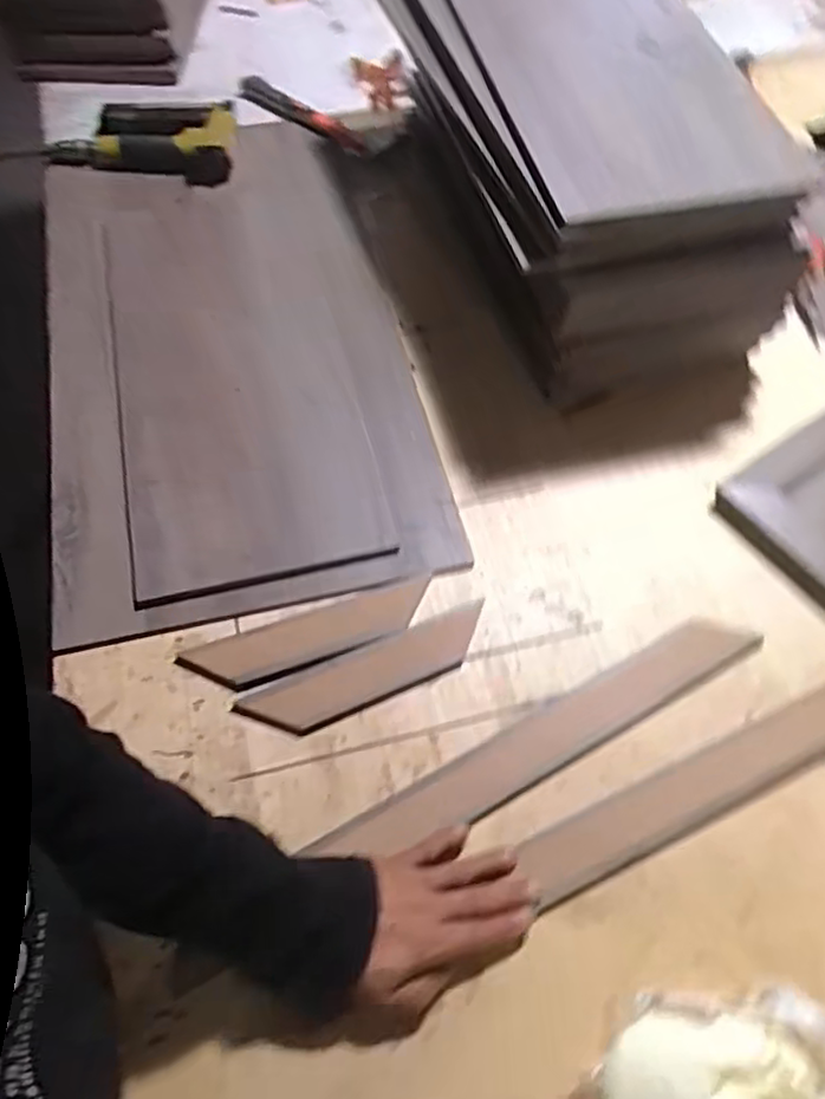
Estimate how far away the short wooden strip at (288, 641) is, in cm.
65.0
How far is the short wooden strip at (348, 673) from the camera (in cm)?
63.5
